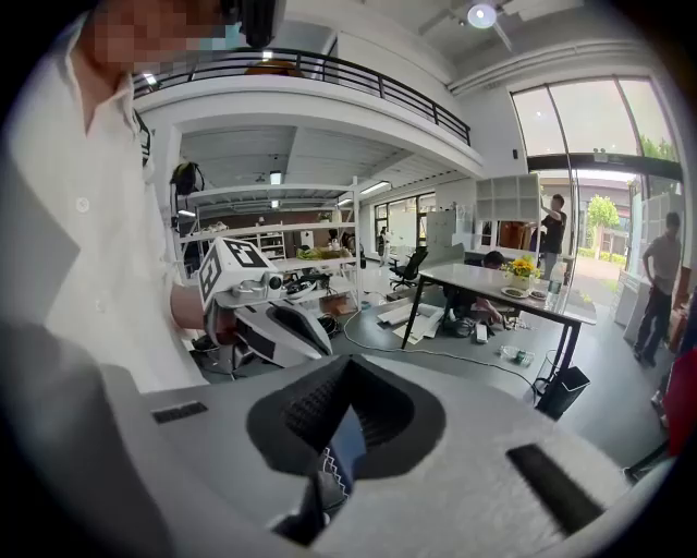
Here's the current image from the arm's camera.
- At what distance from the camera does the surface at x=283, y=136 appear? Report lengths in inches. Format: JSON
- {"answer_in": 82.0}
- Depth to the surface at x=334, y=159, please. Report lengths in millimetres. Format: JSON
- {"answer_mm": 3075}
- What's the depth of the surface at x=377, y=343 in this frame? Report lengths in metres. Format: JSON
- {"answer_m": 1.591}
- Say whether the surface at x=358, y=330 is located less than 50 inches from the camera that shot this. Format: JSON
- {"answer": false}
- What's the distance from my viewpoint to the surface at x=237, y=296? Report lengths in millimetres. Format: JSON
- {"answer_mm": 169}
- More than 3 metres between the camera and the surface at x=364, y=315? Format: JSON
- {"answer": false}
